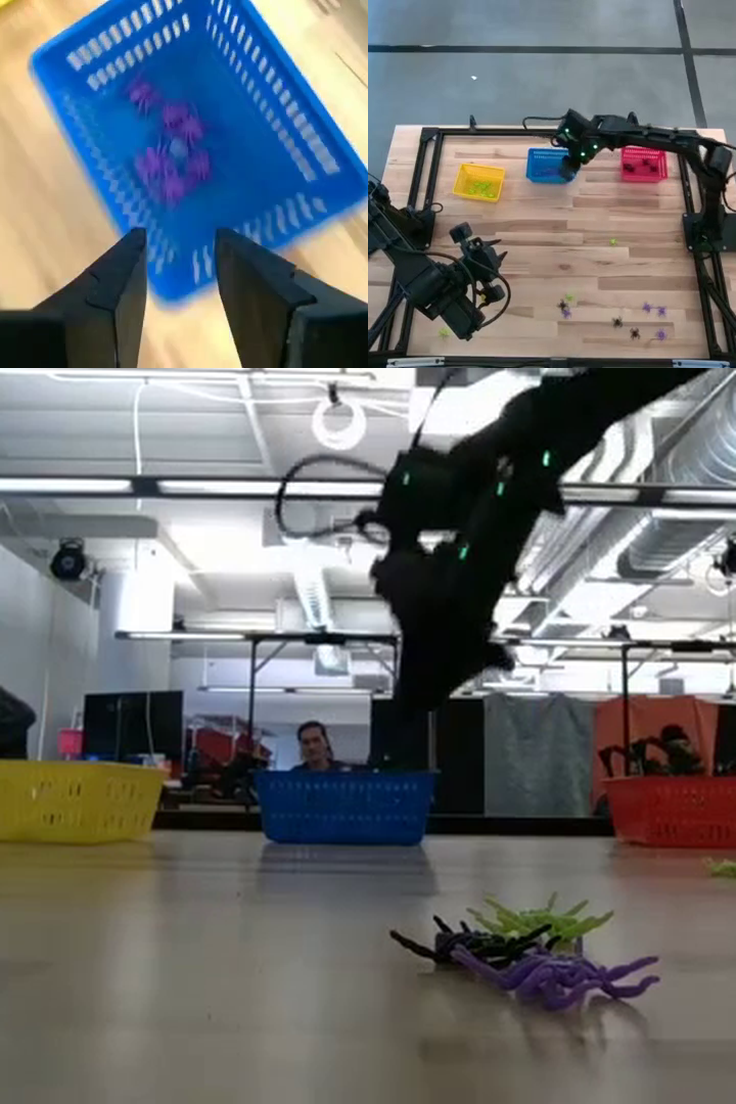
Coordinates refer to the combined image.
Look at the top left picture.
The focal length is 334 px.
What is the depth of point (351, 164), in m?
0.145
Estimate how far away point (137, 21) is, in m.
0.186
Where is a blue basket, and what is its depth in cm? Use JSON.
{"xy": [301, 153], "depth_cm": 18.4}
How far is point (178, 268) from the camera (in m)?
0.180
